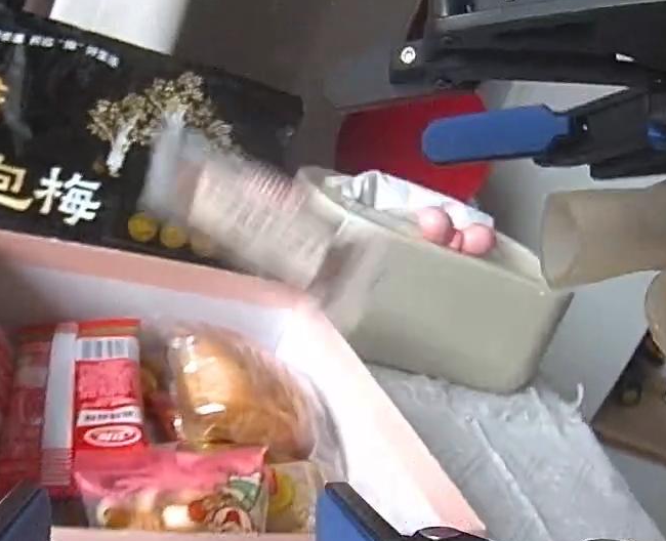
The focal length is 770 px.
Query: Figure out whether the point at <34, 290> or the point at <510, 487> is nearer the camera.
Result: point at <34, 290>
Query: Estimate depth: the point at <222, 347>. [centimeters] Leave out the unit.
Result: 34.7
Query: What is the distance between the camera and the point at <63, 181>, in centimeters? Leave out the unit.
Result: 44.1
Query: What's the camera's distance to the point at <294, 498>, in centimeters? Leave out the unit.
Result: 29.3
